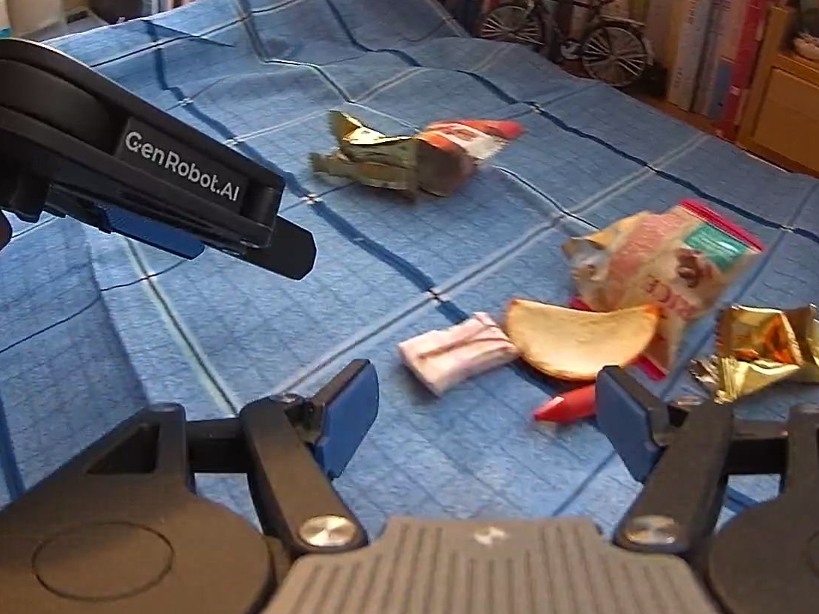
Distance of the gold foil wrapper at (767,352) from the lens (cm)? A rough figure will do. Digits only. 22
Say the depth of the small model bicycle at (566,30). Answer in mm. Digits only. 547
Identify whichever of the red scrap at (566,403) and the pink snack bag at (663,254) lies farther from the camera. pink snack bag
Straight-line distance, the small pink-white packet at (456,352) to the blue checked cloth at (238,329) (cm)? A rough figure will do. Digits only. 10
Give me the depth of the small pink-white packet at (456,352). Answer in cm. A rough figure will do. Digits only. 22
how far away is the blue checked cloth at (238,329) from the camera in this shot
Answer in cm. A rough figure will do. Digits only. 23
